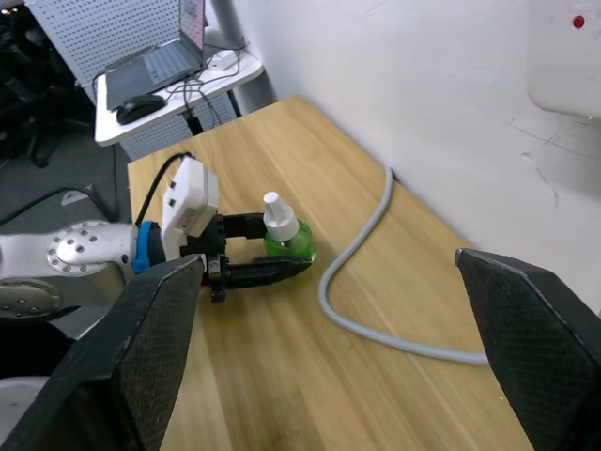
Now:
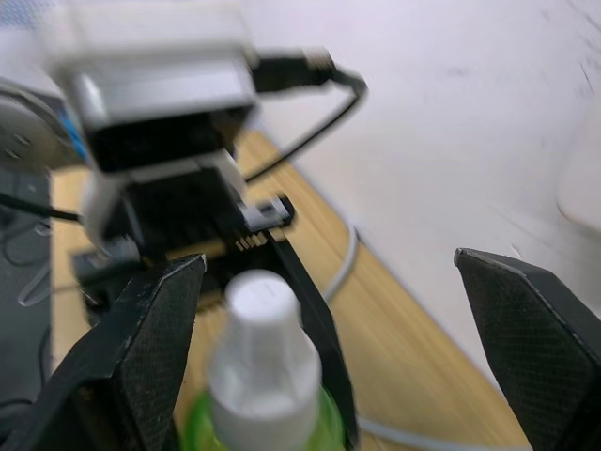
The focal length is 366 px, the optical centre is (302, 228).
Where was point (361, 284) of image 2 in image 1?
[397, 221]
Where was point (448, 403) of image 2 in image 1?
hidden
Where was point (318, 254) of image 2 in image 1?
[356, 199]
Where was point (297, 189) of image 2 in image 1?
[335, 142]
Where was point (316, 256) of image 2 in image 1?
[354, 202]
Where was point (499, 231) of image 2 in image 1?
[509, 141]
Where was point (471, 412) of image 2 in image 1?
hidden
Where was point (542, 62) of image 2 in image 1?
out of view
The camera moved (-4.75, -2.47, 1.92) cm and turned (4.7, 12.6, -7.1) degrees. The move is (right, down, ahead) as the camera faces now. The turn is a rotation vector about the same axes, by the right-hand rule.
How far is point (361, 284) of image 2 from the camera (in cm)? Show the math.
In image 1: (397, 221)
Lens distortion: small
With the camera's turn undone = (397, 221) rotated by (-4.7, -12.6, 7.1) degrees = (313, 257)
Parallax in x = 313 − 361 = -48 px
Pixels from centre = 313 − 302 = 11 px
Depth = (focal length × move right − pixels from centre × move ahead) / parallax = (366 × (-4.75) − 11 × 1.92) / (-48) = (-1738.5 − 21.12) / (-48) = -1759.62 / (-48) = 36.7 cm
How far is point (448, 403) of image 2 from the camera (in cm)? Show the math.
In image 1: hidden, so can't triangulate
Depth ≈ 28.1 cm
